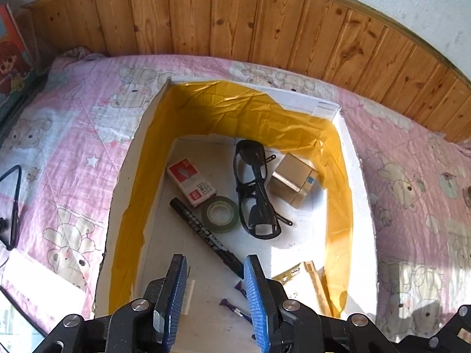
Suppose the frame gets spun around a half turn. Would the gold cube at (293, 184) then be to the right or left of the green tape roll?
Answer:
left
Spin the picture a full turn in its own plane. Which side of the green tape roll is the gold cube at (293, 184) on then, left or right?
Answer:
right
